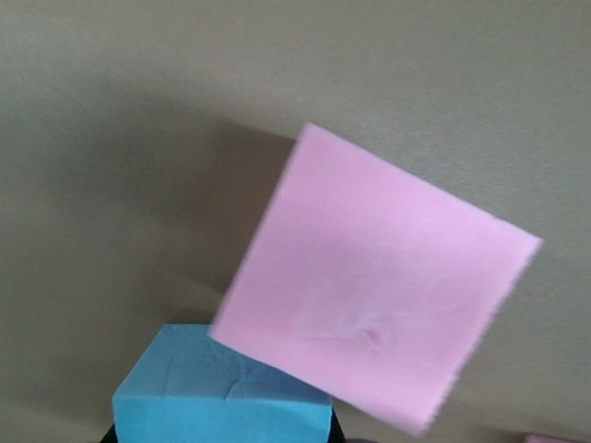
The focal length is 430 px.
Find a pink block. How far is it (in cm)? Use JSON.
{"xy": [372, 280], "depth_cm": 10.6}
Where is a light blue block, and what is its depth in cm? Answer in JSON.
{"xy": [222, 434], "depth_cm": 11.4}
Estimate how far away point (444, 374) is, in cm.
10.9
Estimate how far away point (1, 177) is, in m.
0.17
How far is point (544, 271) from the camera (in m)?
0.16
